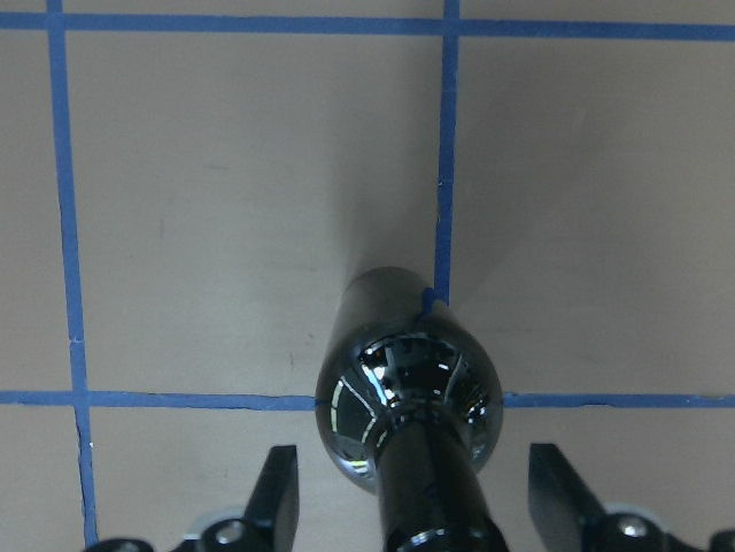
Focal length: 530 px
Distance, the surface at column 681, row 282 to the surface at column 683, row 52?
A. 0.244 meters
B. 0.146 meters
B. 0.146 meters

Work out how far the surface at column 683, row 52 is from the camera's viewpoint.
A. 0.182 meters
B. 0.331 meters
B. 0.331 meters

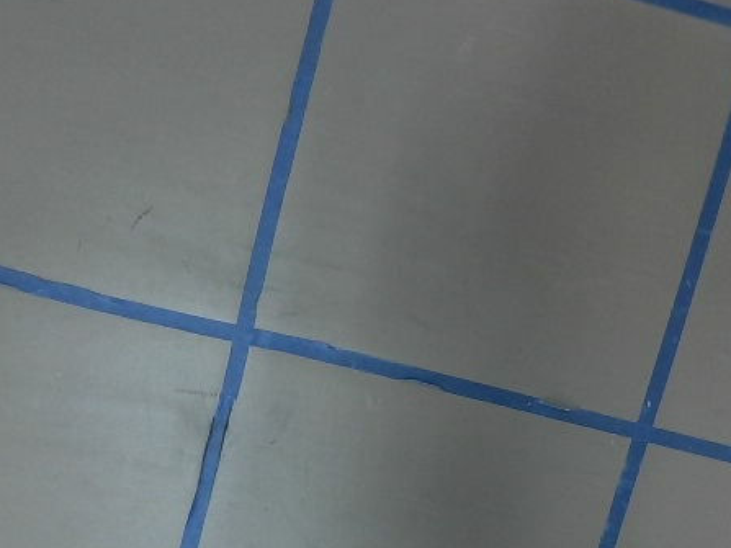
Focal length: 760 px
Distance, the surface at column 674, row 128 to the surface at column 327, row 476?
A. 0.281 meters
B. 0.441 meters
A. 0.281 meters

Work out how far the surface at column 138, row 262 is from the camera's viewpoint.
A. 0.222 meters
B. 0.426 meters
B. 0.426 meters

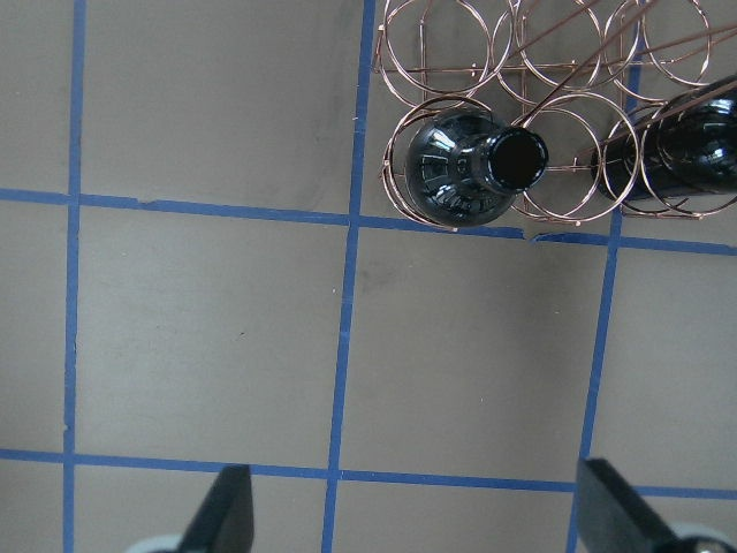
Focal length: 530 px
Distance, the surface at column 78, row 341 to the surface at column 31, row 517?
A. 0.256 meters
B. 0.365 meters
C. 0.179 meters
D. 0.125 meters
C. 0.179 meters

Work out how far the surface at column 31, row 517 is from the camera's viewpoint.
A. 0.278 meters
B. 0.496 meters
B. 0.496 meters

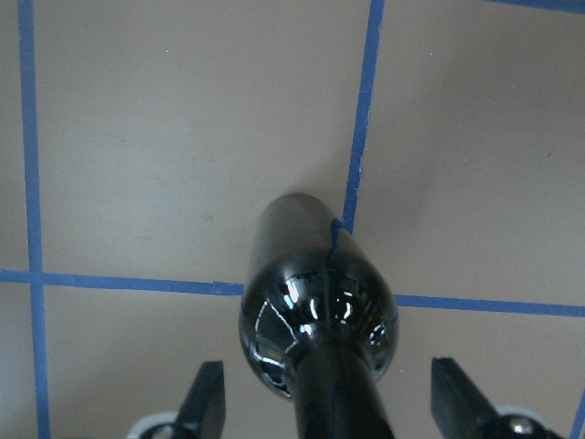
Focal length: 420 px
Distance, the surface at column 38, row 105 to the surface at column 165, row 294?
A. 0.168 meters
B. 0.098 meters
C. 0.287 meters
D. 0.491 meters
A. 0.168 meters

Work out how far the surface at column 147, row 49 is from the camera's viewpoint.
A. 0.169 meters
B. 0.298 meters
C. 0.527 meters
B. 0.298 meters

